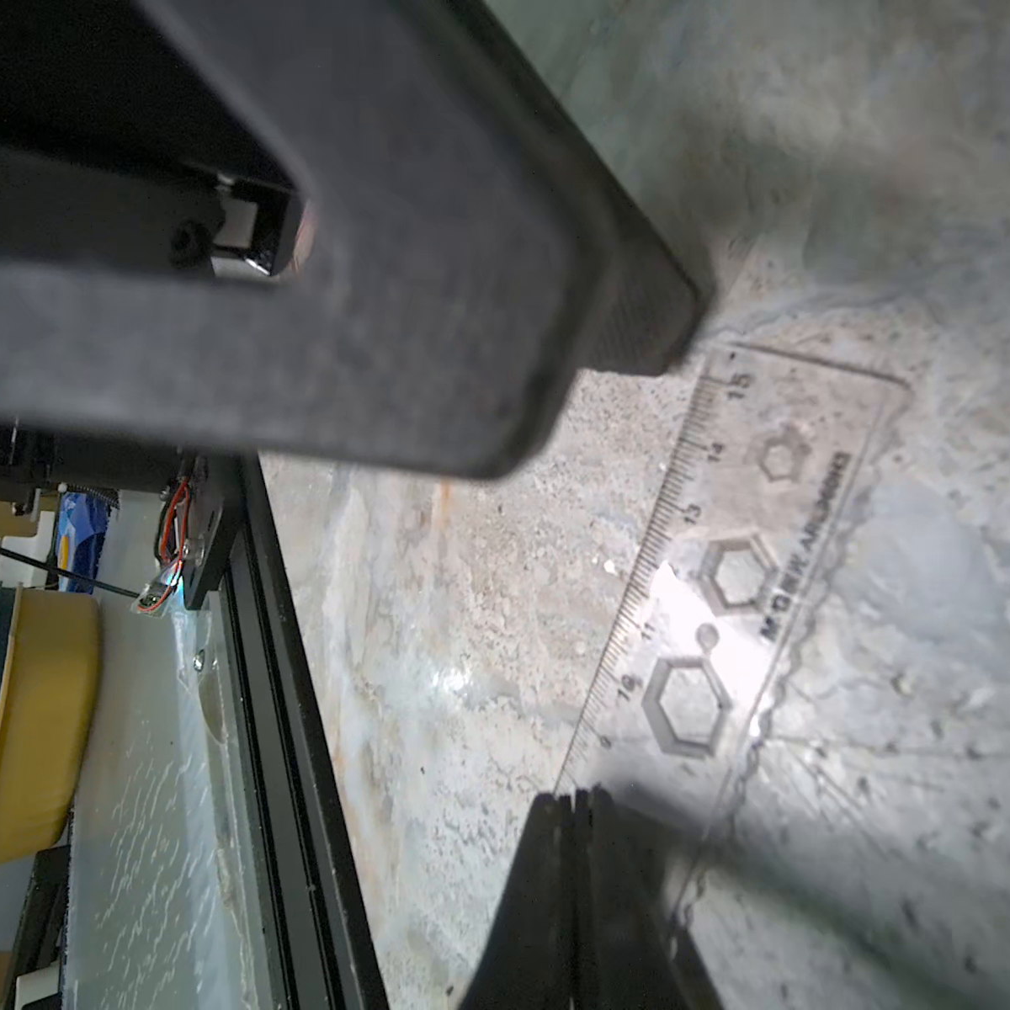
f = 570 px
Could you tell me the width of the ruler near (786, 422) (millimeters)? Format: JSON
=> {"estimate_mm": 26}
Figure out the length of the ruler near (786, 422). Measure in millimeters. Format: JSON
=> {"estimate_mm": 65}
